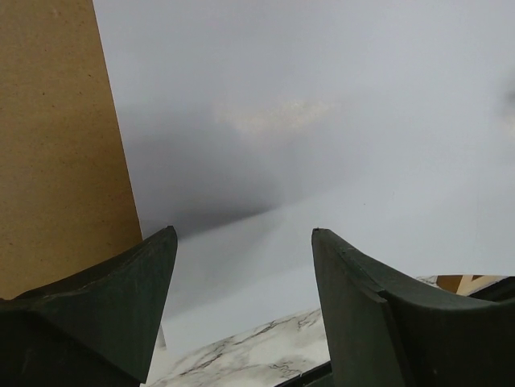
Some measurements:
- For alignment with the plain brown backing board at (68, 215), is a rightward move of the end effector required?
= Nope.
